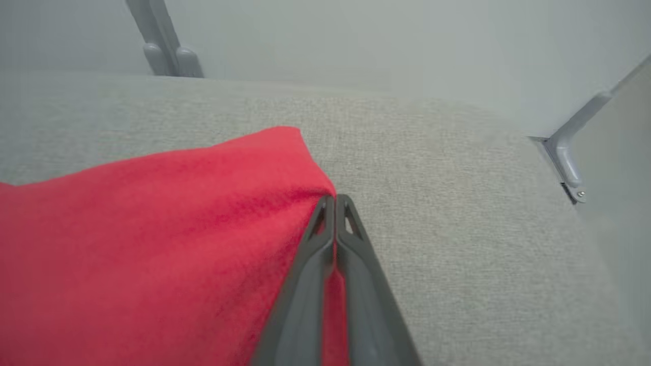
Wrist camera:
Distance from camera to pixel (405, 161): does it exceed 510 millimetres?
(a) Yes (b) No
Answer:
(b) No
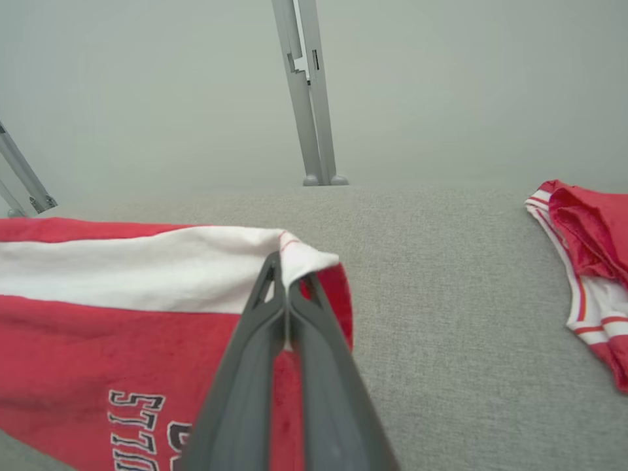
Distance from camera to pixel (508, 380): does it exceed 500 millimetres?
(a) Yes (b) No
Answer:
(b) No
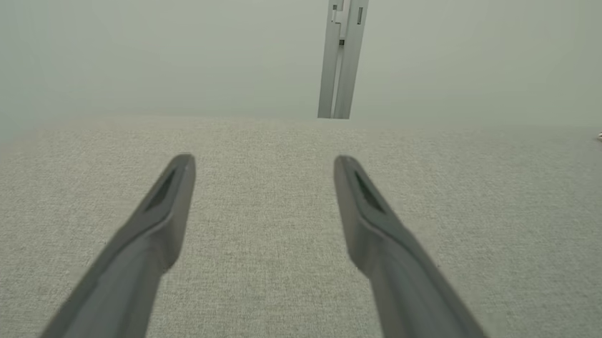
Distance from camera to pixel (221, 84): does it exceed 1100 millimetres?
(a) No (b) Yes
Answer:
(a) No
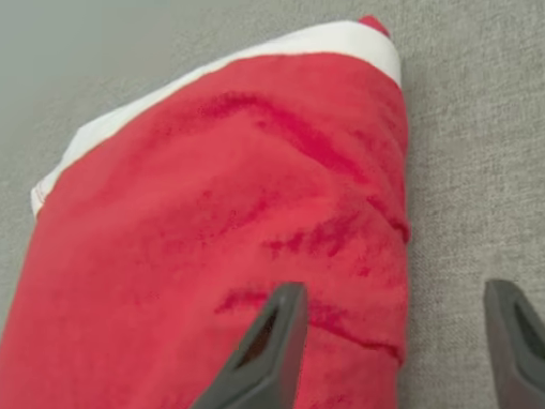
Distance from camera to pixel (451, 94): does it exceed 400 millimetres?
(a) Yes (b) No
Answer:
(b) No
